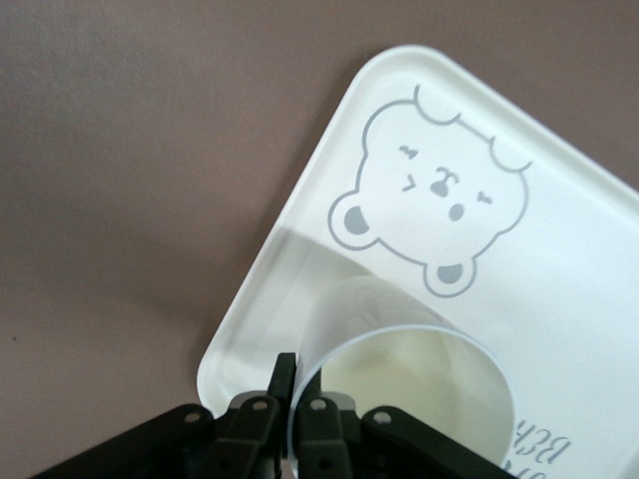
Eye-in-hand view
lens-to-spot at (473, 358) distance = 15.3 centimeters
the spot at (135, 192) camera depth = 18.7 centimeters
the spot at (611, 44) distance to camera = 20.4 centimeters
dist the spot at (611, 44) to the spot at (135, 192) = 25.8 centimeters
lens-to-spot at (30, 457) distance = 20.8 centimeters
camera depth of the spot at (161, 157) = 18.6 centimeters
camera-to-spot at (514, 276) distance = 22.5 centimeters
